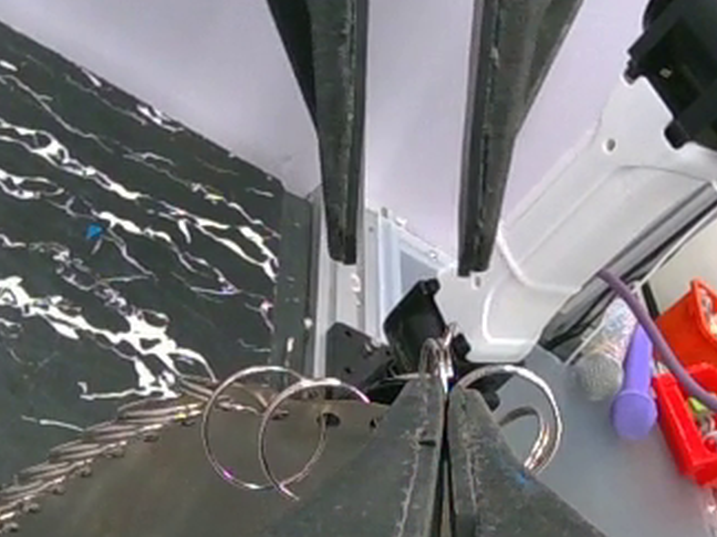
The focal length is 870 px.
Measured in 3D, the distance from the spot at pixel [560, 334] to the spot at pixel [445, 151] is 0.251 metres.
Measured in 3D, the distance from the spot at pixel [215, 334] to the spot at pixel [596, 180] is 0.295 metres.
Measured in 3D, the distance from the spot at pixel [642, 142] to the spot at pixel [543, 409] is 0.440 metres.
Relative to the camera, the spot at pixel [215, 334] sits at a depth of 0.622 metres.
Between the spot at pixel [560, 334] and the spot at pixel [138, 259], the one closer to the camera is the spot at pixel [138, 259].
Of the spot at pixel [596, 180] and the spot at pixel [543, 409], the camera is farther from the spot at pixel [543, 409].
